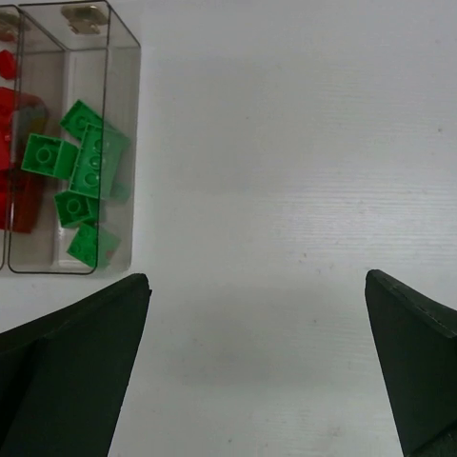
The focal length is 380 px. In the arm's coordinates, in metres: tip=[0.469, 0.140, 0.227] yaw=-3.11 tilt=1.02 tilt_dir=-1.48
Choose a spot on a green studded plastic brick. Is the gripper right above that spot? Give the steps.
Green studded plastic brick: at (50, 156)
Where the gripper would land: (284, 283)
Error right in the picture ≈ -0.190 m
Error up in the picture ≈ 0.107 m
Picture right, in the arm's axes = (cos(yaw), sin(yaw)) = (cos(-3.11), sin(-3.11)) = (-1.000, -0.032)
Picture up, in the arm's axes = (-sin(yaw), cos(yaw)) = (0.032, -1.000)
Move = error right × picture right + error up × picture up = -0.190 × (-1.000, -0.032) + 0.107 × (0.032, -1.000) = (0.193, -0.101) m
Target = tip + move = (0.469, 0.140) + (0.193, -0.101) = (0.662, 0.039) m
Length of the move = √(0.193² + (-0.101)²) = 0.218 m
Lined up (within 0.02 m)? 0.218 ≥ 0.02, so no
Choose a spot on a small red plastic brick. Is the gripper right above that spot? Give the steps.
Small red plastic brick: at (4, 59)
Where the gripper would land: (284, 283)
Error right in the picture ≈ -0.271 m
Error up in the picture ≈ 0.222 m
Picture right, in the arm's axes = (cos(yaw), sin(yaw)) = (cos(-3.11), sin(-3.11)) = (-1.000, -0.032)
Picture up, in the arm's axes = (-sin(yaw), cos(yaw)) = (0.032, -1.000)
Move = error right × picture right + error up × picture up = -0.271 × (-1.000, -0.032) + 0.222 × (0.032, -1.000) = (0.278, -0.213) m
Target = tip + move = (0.469, 0.140) + (0.278, -0.213) = (0.747, -0.073) m
Length of the move = √(0.278² + (-0.213)²) = 0.350 m
Lined up (within 0.02 m)? 0.350 ≥ 0.02, so no
